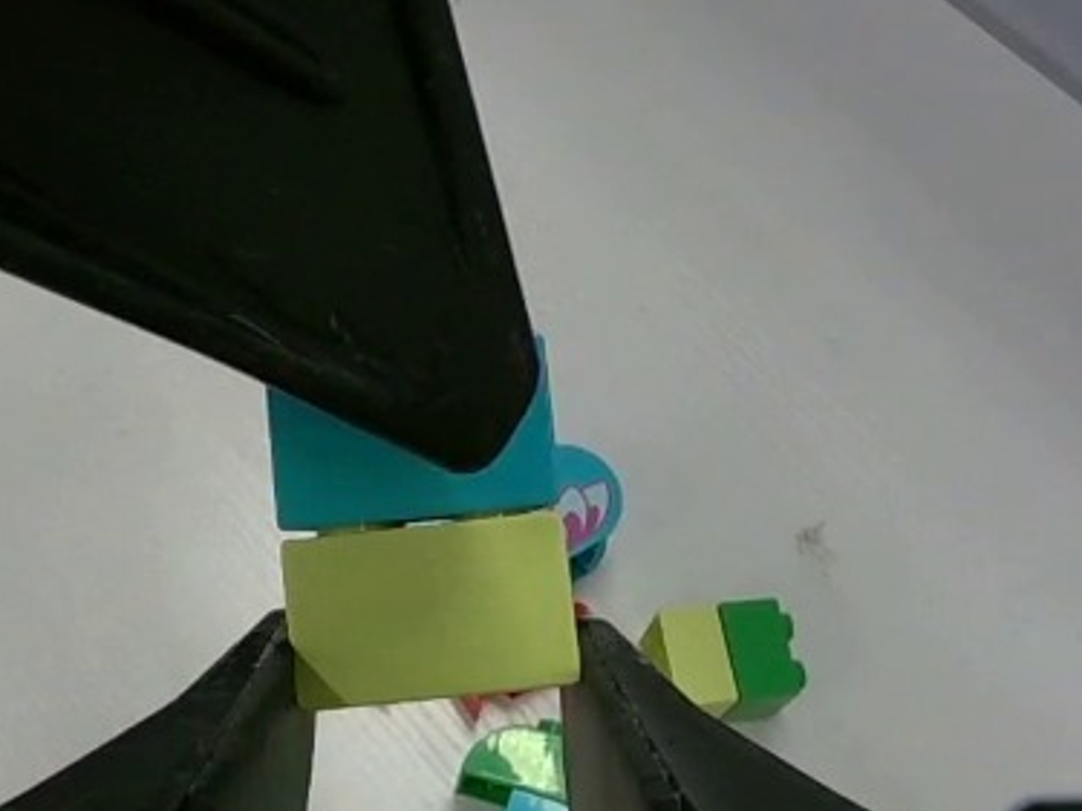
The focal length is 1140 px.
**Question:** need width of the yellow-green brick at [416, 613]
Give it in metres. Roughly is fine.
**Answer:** Maybe 0.02m.

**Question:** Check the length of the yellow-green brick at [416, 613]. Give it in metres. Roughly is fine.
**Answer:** Maybe 0.03m.

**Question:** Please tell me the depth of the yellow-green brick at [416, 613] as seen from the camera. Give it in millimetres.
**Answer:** The depth is 123mm.

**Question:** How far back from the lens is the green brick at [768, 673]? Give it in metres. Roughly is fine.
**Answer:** Depth: 0.35m.

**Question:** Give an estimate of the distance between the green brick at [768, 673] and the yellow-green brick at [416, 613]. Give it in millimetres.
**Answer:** It's about 251mm.

